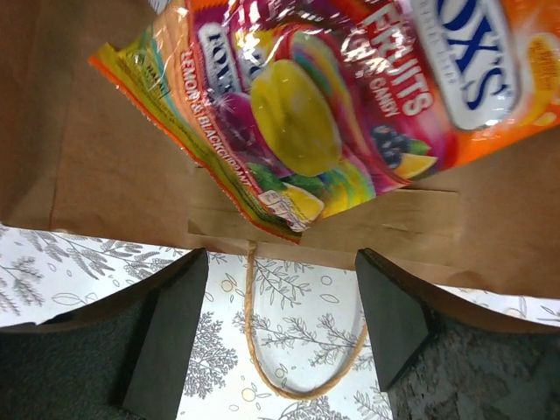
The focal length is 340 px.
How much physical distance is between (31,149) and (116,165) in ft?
0.13

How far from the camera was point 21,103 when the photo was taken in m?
0.14

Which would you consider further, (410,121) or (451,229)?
(451,229)

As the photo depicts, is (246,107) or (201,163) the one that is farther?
(201,163)

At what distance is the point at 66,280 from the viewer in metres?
0.23

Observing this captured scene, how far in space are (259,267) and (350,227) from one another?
6.1 cm

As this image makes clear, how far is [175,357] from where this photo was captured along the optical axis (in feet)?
0.36

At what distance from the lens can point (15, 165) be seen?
0.14 metres

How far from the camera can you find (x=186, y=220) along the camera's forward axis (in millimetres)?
206

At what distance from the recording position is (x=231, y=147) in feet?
0.51

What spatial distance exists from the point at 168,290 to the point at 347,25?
0.11m

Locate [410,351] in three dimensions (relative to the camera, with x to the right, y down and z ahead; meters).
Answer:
(0.033, 0.036, 0.089)

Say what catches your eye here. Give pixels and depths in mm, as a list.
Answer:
- beige handle (298, 396): 215 mm

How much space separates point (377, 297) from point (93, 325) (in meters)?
0.09

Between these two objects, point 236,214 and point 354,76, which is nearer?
point 354,76

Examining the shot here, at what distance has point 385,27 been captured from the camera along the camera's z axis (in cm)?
11.7

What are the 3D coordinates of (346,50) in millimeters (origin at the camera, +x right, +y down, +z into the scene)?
(23, -59, 122)

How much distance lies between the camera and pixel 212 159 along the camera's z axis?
6.61 inches
